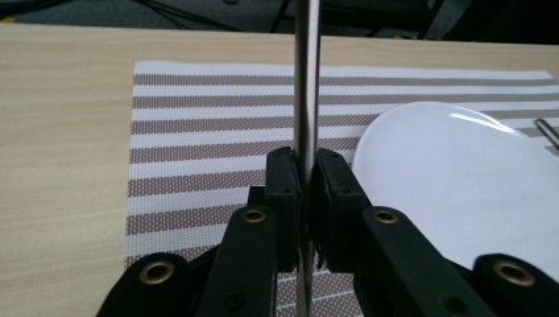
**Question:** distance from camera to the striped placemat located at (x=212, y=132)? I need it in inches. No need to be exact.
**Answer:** 8 in

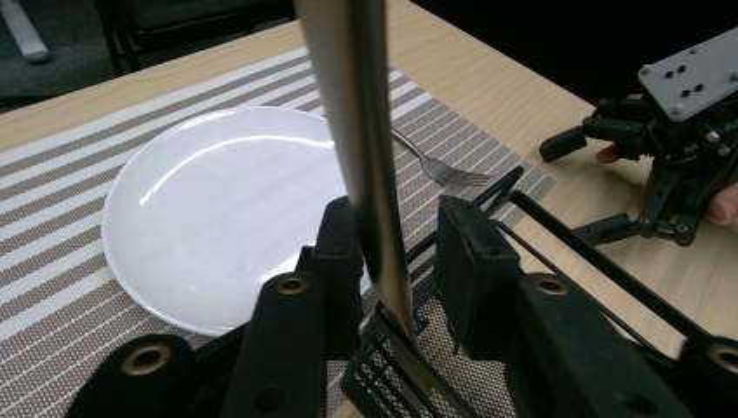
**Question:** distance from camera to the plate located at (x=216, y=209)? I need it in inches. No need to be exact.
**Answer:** 11 in

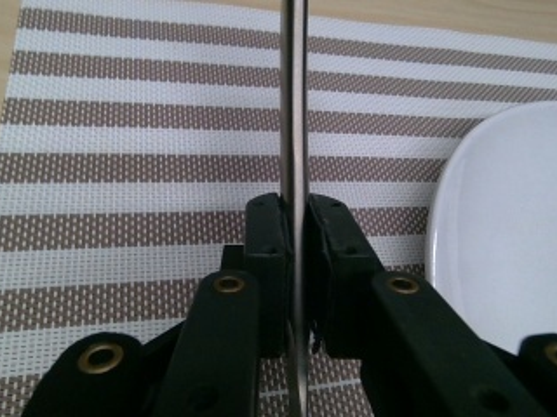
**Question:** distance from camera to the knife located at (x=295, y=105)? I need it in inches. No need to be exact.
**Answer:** 3 in

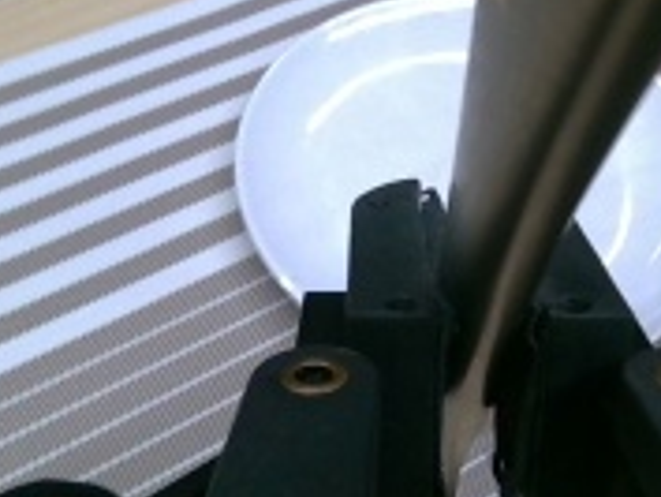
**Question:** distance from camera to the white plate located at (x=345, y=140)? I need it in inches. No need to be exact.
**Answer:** 14 in

